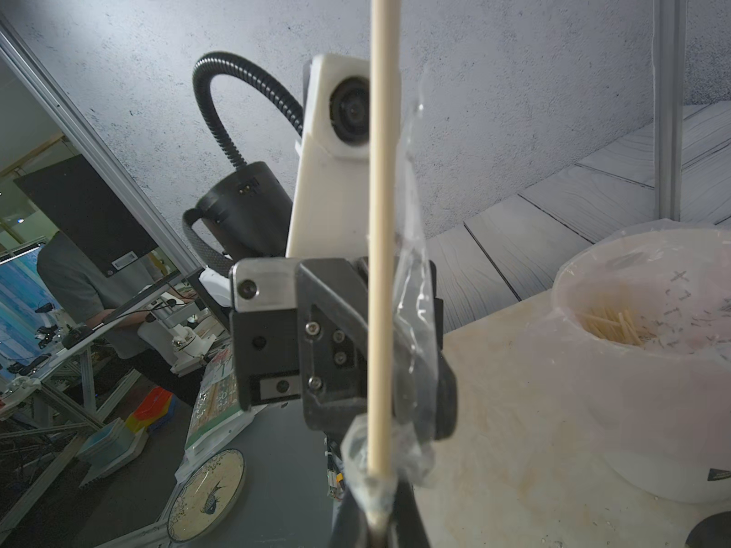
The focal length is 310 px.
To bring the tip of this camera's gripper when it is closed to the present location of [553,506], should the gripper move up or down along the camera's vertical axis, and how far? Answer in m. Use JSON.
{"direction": "down", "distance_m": 0.227}

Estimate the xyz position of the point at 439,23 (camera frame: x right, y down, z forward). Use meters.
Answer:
(0.124, -0.384, 0.524)

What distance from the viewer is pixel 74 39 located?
536 millimetres

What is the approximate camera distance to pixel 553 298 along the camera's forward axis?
1.082ft

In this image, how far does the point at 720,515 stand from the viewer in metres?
0.291

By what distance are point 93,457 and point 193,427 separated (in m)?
2.167

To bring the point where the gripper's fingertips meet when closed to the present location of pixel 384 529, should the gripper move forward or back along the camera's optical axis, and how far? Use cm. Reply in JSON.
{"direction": "back", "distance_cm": 2.9}

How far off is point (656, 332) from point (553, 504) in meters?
0.241

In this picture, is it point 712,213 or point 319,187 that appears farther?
point 712,213

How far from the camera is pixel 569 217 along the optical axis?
0.663m

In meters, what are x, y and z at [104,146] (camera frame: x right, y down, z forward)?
(-0.476, -0.216, 0.601)

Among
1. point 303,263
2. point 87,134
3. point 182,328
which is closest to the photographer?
point 303,263

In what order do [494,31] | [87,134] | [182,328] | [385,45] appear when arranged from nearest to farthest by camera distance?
1. [385,45]
2. [494,31]
3. [87,134]
4. [182,328]

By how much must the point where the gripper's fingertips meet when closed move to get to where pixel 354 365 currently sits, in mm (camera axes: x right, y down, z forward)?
(-9, -22, 29)

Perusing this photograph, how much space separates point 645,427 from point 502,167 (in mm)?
490

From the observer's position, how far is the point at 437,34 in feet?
1.738

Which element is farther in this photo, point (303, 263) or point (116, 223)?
point (116, 223)

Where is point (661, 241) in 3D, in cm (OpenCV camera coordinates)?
(33.3, -3.3, 33.1)

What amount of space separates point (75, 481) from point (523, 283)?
3.144 meters

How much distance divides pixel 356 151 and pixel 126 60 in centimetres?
63.7

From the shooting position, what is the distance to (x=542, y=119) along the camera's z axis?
0.584m

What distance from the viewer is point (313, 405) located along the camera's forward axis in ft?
0.394

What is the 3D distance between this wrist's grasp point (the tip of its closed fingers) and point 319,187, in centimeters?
10.2

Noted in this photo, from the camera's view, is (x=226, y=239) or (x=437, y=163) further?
(x=437, y=163)

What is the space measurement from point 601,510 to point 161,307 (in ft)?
3.185

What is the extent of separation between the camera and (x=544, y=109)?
1.894ft

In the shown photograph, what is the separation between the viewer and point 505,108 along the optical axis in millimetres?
576
